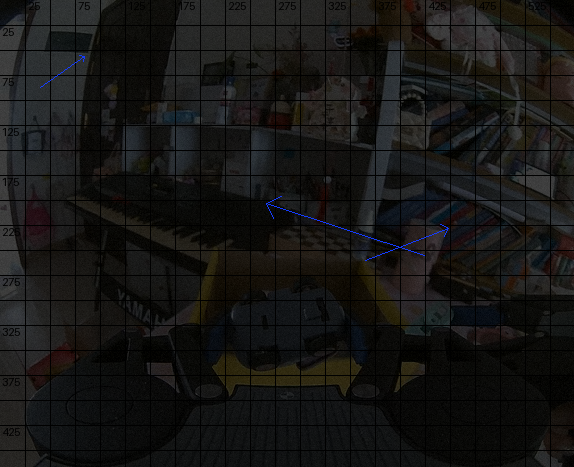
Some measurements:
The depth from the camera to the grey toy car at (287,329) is 124 millimetres.
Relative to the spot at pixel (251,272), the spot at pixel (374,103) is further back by 230 millimetres.
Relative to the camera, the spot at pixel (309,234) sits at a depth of 712 millimetres.
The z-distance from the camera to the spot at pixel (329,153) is 967 millimetres.
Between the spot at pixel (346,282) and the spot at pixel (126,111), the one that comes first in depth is the spot at pixel (346,282).
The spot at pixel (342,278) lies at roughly 429 millimetres from the camera.
